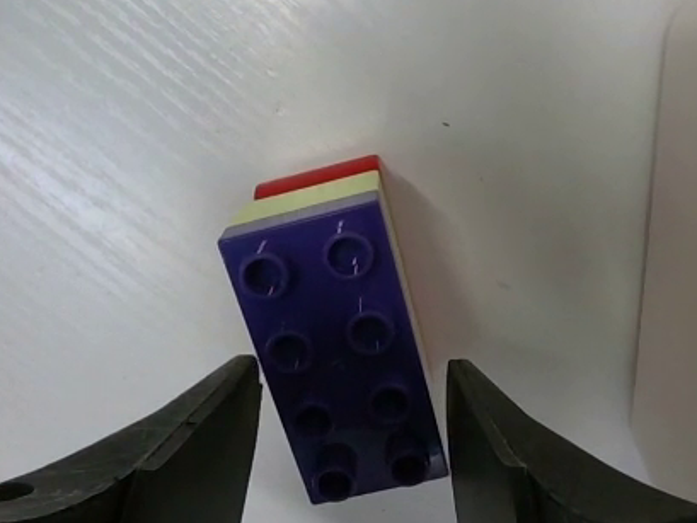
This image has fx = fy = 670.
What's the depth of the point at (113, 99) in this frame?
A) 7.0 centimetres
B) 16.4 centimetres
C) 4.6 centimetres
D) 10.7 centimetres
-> B) 16.4 centimetres
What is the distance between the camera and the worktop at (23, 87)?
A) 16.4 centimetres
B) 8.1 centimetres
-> A) 16.4 centimetres
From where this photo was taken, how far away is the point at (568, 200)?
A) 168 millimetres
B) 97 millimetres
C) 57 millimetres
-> A) 168 millimetres
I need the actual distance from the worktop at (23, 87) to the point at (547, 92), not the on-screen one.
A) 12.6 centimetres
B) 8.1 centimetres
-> A) 12.6 centimetres
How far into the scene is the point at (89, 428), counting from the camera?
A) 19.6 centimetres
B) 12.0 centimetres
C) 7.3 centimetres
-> A) 19.6 centimetres
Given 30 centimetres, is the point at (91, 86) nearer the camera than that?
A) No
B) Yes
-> B) Yes
